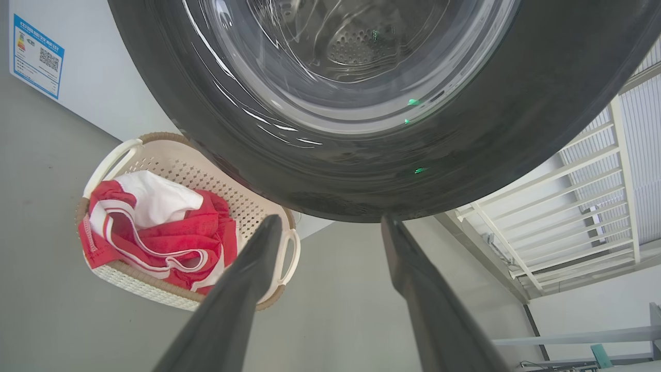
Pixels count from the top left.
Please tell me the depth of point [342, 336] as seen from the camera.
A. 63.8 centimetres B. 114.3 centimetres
A.
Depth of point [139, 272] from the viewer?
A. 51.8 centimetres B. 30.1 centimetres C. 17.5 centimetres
B.
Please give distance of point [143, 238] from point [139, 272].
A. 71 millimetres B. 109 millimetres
A.
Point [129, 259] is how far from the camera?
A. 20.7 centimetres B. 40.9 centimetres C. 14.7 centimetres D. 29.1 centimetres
D.
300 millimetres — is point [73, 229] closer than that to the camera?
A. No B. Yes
A.
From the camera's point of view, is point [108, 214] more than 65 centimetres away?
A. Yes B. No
B.
